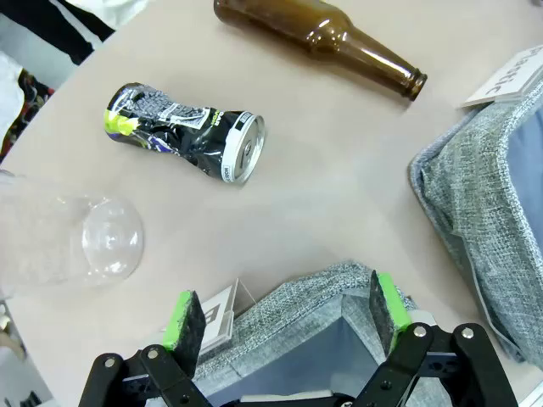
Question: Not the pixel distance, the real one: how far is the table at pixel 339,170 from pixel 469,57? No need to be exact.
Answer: Somewhere around 18 centimeters.

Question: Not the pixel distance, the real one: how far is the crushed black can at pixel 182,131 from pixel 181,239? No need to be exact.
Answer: Somewhere around 9 centimeters.

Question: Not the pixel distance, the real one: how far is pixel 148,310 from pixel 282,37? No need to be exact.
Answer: Somewhere around 26 centimeters.

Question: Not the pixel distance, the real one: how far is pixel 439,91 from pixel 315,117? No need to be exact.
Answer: Somewhere around 12 centimeters.

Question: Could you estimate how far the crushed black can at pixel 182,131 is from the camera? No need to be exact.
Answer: It's about 22 centimeters away.

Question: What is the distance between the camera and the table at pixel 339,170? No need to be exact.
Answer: About 24 centimeters.

